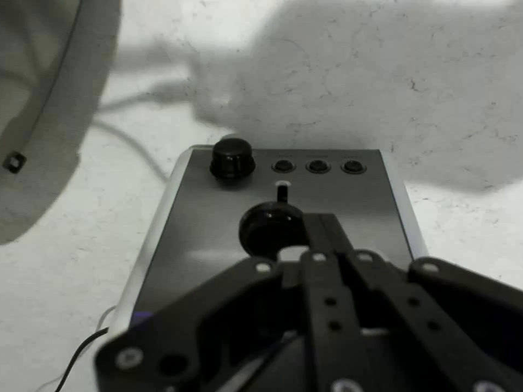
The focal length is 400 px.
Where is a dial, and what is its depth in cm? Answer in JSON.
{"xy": [232, 158], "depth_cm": 24.4}
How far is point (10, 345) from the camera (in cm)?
53.0
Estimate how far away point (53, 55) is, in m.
0.222
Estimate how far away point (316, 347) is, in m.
0.081
